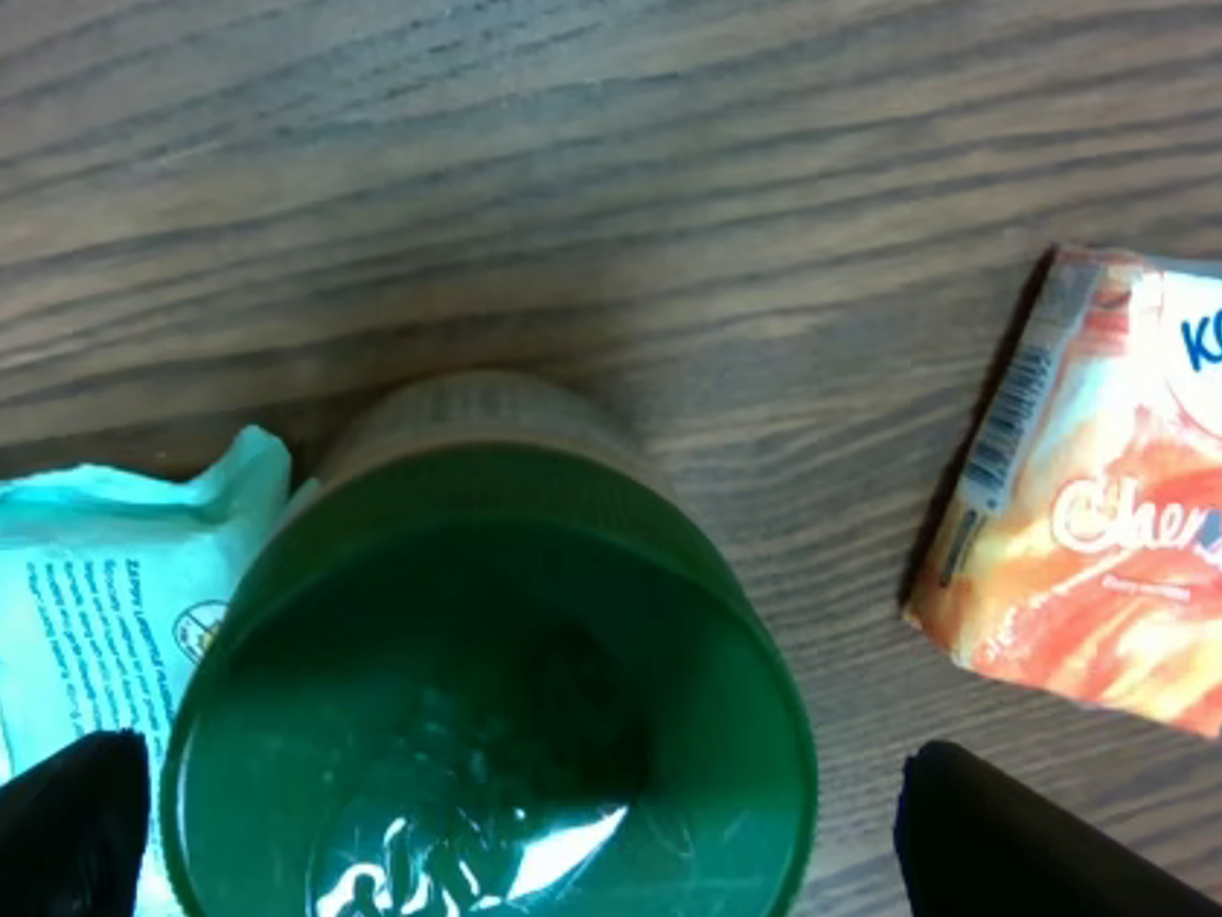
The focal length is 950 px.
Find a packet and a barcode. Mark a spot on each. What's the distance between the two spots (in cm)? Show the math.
Packet: at (1194, 388), depth ≈ 14.6 cm
Barcode: at (1013, 411), depth ≈ 16.1 cm
Offset in the image plane ≈ 2.1 cm
Depth offset = 16.1 - 14.6 = 1.5 cm
Distance = √(offset in the image plane² + depth offset²) = √(2.1² + 1.5²) = 2.6 cm
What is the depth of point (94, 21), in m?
0.15
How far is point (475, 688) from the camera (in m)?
0.09
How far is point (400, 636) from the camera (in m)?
0.08
